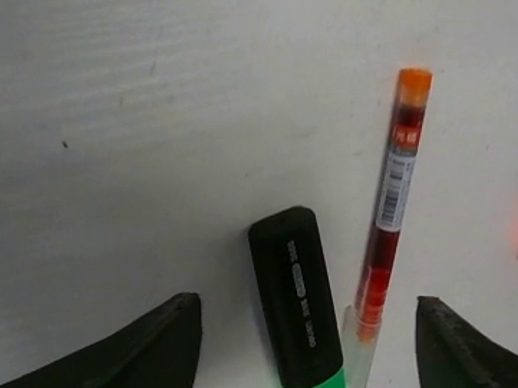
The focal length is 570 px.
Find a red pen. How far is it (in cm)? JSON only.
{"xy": [415, 81], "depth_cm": 18.5}
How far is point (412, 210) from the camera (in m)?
0.224
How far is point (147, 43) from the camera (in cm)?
14.1
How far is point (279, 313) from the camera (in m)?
0.199
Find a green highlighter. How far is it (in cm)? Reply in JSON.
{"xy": [290, 270], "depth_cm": 19.0}
